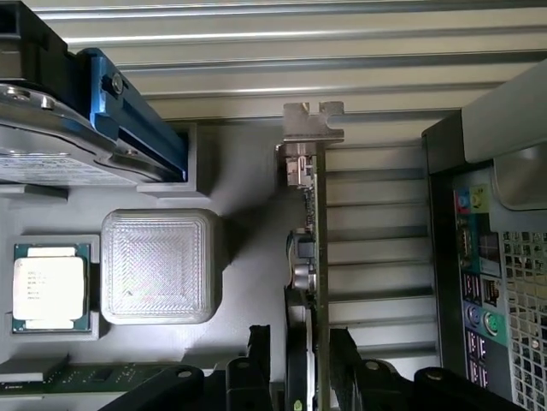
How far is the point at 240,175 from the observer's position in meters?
0.224

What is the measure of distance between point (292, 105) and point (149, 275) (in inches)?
2.54

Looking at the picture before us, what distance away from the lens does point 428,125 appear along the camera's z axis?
0.769ft

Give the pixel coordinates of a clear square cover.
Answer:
(158, 266)

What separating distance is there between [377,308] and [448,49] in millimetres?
191

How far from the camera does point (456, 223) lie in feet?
0.688

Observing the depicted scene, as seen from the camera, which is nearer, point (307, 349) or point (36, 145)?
point (36, 145)

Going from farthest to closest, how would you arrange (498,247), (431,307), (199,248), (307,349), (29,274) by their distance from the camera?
(431,307) > (29,274) > (498,247) > (307,349) > (199,248)

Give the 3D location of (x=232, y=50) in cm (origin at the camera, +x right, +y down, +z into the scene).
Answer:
(-2.9, -11.1, 23.4)

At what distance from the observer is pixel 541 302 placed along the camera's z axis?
0.491 feet

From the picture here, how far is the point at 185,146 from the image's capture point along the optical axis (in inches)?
7.38

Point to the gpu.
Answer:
(309, 215)

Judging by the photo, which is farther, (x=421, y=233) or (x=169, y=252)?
(x=421, y=233)

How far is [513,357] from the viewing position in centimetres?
16.9

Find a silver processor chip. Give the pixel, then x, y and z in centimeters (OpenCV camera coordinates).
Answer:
[48,287], at (-13.7, 4.7, 20.3)

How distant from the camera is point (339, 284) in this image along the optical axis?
0.229 metres

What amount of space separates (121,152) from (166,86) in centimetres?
12.2

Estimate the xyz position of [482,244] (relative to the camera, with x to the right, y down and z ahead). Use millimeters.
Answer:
(118, 20, 188)

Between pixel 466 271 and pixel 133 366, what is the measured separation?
0.216m

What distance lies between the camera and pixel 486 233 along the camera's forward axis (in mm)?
183
